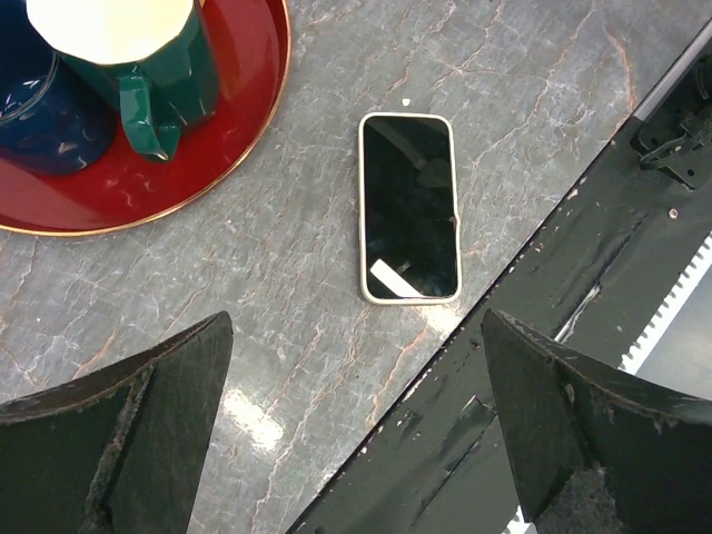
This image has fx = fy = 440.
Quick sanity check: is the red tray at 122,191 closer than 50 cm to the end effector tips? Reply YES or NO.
YES.
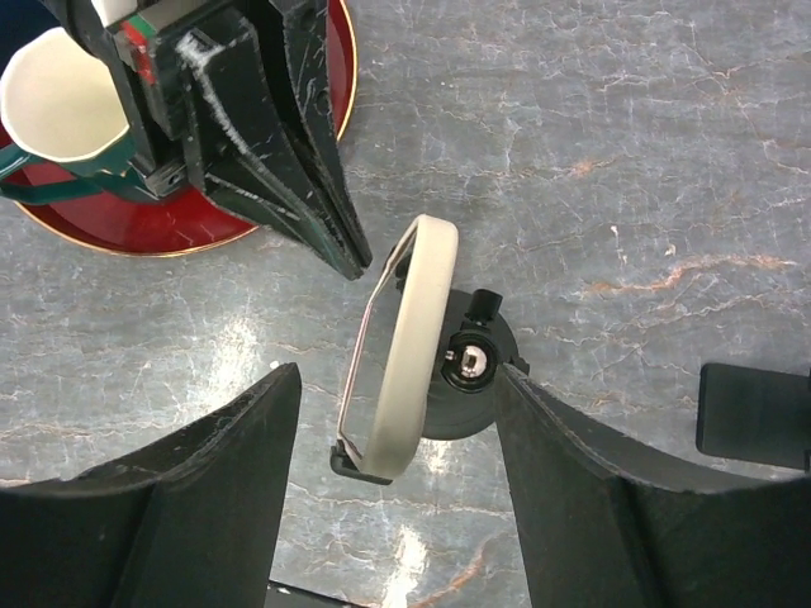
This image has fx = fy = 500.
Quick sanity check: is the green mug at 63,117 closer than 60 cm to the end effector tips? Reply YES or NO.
YES.
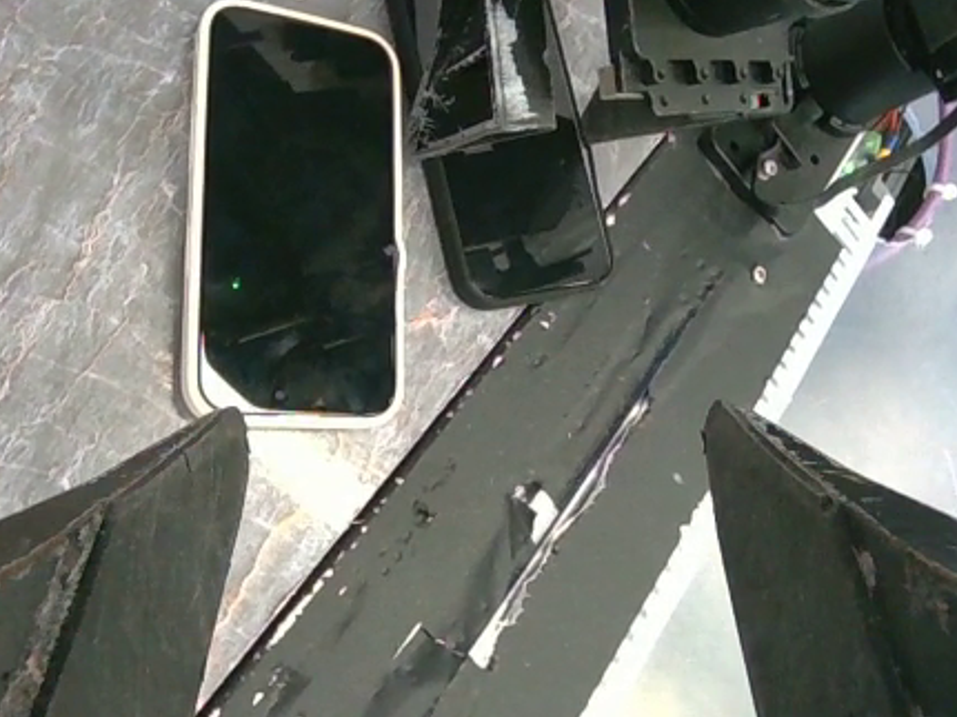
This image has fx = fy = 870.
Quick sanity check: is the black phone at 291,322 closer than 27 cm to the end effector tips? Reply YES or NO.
YES.
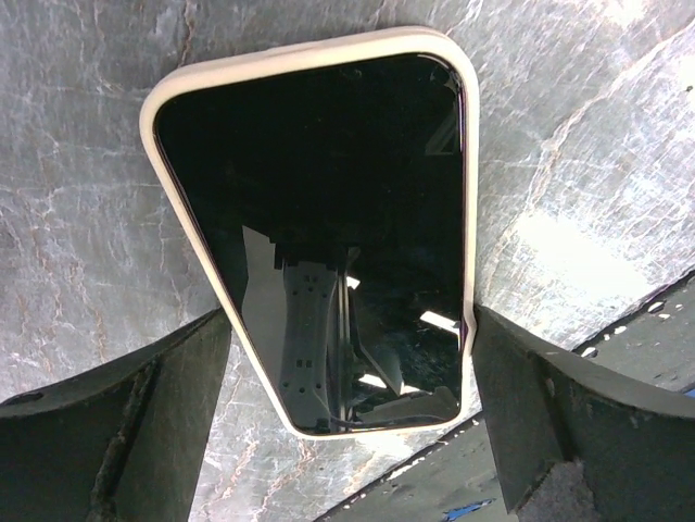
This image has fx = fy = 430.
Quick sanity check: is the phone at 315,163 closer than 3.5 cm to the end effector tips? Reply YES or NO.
NO.
